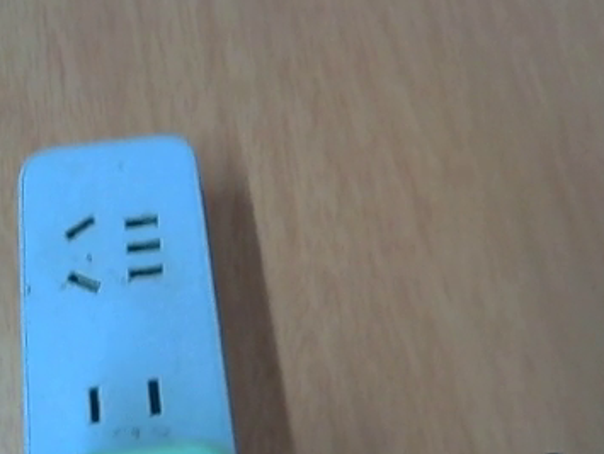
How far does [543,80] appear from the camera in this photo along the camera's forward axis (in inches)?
8.52

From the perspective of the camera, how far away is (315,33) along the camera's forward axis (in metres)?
0.22

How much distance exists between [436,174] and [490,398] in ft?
0.21

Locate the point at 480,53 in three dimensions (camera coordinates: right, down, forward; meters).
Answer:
(0.055, -0.054, 0.218)

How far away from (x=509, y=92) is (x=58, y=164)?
136 millimetres

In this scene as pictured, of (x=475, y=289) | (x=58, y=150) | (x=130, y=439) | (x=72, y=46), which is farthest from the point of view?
(x=72, y=46)

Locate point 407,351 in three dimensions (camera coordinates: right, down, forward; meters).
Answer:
(0.027, 0.033, 0.177)

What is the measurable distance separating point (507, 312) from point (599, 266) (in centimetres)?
3.1

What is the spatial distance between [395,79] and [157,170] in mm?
87

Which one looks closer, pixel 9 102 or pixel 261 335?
pixel 261 335

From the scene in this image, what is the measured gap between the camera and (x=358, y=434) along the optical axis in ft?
0.55

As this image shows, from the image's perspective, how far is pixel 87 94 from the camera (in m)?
0.20

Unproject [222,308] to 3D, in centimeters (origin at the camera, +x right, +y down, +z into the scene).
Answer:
(-2.1, 2.2, 17.6)

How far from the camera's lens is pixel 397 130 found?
0.20m

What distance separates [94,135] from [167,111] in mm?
23

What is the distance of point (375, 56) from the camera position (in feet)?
0.70

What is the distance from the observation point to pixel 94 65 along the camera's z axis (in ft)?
0.67

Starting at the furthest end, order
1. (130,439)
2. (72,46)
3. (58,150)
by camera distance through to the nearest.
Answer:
1. (72,46)
2. (58,150)
3. (130,439)

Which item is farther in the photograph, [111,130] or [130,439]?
[111,130]

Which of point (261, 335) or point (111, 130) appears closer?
point (261, 335)

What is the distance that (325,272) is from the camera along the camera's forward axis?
18.3 cm

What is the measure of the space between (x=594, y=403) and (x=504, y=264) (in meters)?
0.04

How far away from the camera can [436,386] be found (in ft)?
0.57
